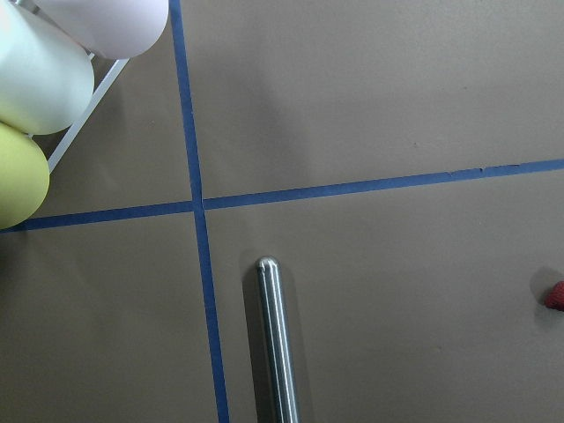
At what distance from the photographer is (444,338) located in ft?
1.256

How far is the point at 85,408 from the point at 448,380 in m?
0.332

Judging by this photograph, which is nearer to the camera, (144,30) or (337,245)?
(144,30)

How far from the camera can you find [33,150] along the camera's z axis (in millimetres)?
279

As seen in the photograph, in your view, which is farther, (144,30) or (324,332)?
(324,332)

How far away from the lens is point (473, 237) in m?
0.384

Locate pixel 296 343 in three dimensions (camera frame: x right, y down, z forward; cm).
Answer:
(1.3, 11.8, 37.5)

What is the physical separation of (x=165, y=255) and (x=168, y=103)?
0.137 meters

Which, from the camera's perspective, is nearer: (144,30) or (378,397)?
(144,30)

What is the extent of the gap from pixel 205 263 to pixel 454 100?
0.905 feet

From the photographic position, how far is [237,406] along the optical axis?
372mm

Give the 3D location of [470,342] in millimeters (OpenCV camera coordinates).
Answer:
(176, 121, 384)

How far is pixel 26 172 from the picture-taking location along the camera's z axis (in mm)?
261

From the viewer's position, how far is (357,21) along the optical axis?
1.240 ft

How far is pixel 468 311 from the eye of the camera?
38.4 cm

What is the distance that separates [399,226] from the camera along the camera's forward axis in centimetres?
38.1

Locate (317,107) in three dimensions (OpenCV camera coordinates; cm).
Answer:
(3.2, -9.8, 37.6)

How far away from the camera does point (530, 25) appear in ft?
1.270

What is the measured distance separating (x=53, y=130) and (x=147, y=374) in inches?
8.74

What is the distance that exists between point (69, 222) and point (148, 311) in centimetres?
10.6

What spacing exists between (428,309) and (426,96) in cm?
19.9
